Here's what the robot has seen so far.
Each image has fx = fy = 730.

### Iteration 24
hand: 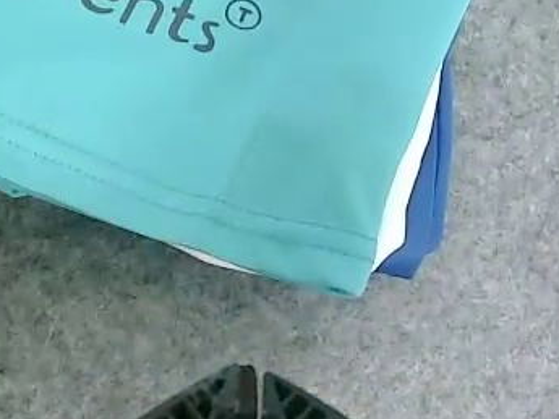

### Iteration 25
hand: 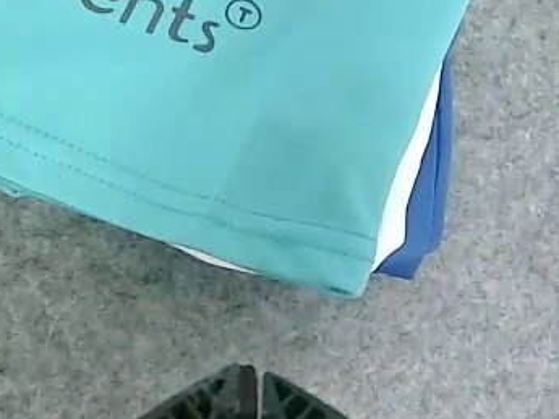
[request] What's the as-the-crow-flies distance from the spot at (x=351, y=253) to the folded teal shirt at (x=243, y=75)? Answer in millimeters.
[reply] 65 mm.
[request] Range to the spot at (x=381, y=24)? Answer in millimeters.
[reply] 233 mm.
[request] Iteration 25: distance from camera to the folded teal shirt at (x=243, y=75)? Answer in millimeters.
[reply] 231 mm.
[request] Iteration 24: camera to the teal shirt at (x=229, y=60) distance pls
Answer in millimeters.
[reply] 233 mm.
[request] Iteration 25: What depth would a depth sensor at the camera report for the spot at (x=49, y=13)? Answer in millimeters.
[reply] 226 mm.
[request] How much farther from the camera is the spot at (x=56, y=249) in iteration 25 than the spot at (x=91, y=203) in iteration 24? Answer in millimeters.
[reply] 44 mm.
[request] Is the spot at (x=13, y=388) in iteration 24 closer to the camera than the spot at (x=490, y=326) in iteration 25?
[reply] Yes.
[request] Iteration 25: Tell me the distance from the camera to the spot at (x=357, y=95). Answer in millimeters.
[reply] 228 mm.
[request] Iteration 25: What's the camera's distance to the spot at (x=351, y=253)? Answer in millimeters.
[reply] 216 mm.
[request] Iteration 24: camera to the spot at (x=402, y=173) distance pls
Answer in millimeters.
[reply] 228 mm.
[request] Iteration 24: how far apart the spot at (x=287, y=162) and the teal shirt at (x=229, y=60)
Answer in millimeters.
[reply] 38 mm.
